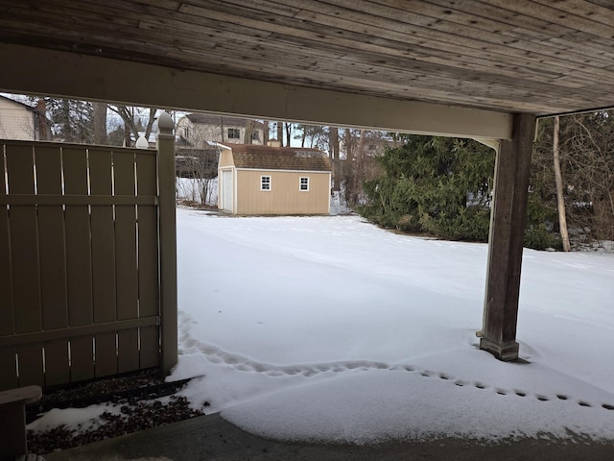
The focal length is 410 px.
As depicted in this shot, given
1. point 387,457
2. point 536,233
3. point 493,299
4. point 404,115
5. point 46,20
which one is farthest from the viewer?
point 536,233

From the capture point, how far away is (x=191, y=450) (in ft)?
7.73

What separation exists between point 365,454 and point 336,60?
2.28 meters

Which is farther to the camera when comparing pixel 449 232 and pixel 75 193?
pixel 449 232

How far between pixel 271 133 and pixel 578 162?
75.2 ft

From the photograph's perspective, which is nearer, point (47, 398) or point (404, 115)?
point (47, 398)

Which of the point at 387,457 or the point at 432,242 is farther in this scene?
the point at 432,242

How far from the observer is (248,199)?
1847 cm

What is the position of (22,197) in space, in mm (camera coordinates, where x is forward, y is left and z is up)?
(2676, 1878, 219)

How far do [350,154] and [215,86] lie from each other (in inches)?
882

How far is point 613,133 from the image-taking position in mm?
10367

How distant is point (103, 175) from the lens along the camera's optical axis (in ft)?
9.58

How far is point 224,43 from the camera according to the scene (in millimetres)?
2084

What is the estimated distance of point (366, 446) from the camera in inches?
95.7

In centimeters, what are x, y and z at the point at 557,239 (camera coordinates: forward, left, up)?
(1139, -705, -26)

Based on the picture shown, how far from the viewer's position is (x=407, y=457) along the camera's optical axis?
235 centimetres

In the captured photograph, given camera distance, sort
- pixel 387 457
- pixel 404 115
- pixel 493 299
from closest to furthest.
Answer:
1. pixel 387 457
2. pixel 404 115
3. pixel 493 299

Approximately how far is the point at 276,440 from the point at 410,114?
2583mm

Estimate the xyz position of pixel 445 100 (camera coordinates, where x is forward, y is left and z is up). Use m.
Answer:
(3.29, -1.13, 1.06)

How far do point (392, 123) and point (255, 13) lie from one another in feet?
5.82

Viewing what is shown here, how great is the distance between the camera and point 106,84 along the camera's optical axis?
7.67 ft

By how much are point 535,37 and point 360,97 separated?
1312mm

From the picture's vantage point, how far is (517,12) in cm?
171
